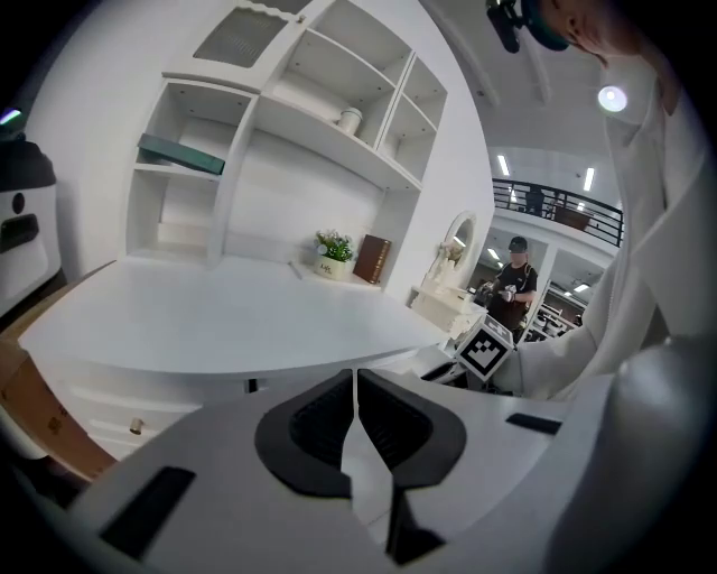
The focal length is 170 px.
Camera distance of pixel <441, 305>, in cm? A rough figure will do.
Roughly 117 centimeters.
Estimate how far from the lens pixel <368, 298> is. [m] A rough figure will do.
Roughly 0.64 meters.
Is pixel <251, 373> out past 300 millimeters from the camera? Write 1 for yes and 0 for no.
0
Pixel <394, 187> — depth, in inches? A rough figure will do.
Roughly 29 inches.
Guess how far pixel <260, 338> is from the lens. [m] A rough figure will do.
Roughly 0.26 meters.
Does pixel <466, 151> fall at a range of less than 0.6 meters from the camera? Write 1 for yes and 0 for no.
0
